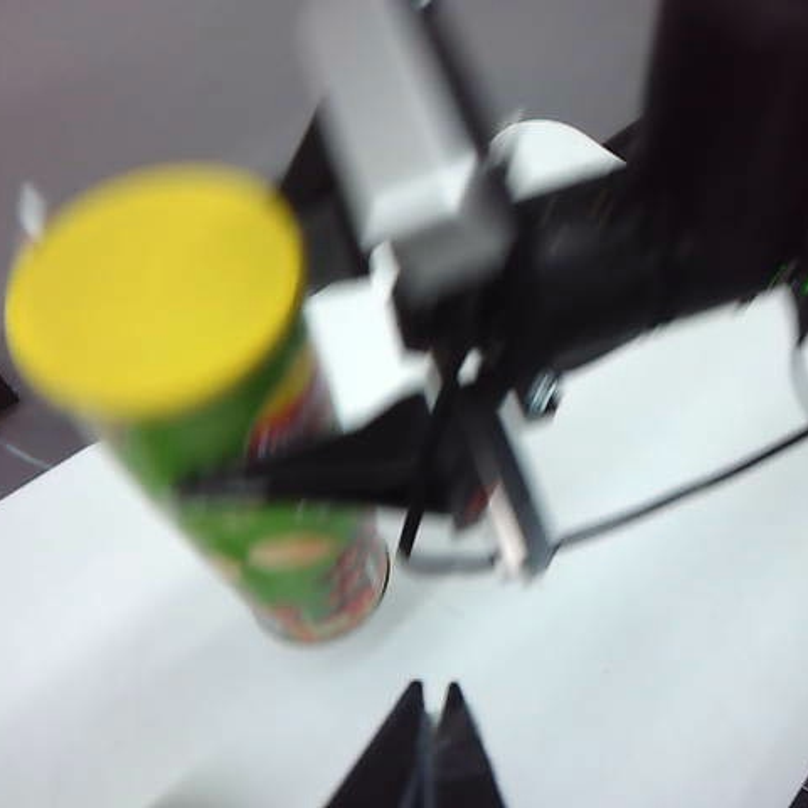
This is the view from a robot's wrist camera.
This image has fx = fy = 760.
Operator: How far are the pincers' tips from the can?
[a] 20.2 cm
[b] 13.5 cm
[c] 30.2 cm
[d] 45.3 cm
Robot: [b]
